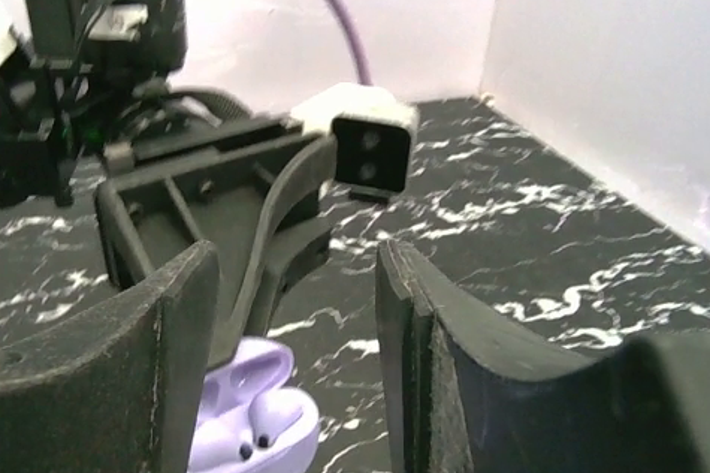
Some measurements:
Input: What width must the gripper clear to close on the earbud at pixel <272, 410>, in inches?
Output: 0.6 inches
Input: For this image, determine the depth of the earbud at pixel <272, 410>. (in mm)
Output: 180 millimeters
